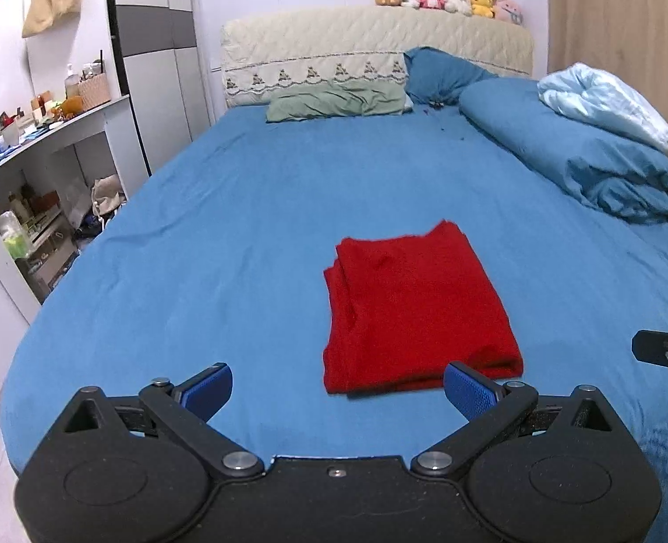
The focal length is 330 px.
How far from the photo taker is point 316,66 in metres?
1.52

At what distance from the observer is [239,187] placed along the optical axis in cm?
78.8

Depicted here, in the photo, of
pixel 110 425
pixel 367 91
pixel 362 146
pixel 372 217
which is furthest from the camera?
pixel 367 91

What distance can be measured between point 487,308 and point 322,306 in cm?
23.2

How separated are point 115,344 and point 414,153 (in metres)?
0.88

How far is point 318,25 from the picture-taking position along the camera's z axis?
1.41 meters

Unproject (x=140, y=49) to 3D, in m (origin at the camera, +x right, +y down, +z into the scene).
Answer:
(-0.814, -0.951, 0.970)

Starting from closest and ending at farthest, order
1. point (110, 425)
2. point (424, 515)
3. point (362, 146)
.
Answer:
point (424, 515) → point (110, 425) → point (362, 146)

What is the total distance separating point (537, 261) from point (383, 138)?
726 millimetres

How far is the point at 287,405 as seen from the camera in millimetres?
337

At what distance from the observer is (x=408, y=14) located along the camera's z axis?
4.395 ft

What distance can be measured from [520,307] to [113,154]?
1214 mm

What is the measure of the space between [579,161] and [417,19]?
1337 mm

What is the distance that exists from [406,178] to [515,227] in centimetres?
30.1

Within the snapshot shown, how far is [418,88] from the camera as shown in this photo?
4.728ft

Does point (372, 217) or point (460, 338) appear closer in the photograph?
point (460, 338)

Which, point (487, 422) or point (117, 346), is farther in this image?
point (117, 346)

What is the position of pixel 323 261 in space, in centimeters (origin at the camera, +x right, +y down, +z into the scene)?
(-1.7, -1.6, 53.1)

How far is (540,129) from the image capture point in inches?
28.43

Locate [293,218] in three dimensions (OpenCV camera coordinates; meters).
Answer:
(-0.081, -0.106, 0.647)

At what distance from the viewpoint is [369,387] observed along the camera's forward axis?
343 millimetres

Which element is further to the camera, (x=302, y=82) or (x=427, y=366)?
(x=302, y=82)

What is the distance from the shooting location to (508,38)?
1.31 metres
